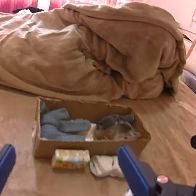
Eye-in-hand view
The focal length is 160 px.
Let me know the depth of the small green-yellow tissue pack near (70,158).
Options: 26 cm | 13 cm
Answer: 26 cm
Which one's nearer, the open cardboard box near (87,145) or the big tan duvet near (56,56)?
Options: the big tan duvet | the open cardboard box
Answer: the open cardboard box
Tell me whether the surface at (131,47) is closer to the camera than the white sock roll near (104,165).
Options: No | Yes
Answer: No
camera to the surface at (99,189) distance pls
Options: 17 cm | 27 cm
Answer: 27 cm
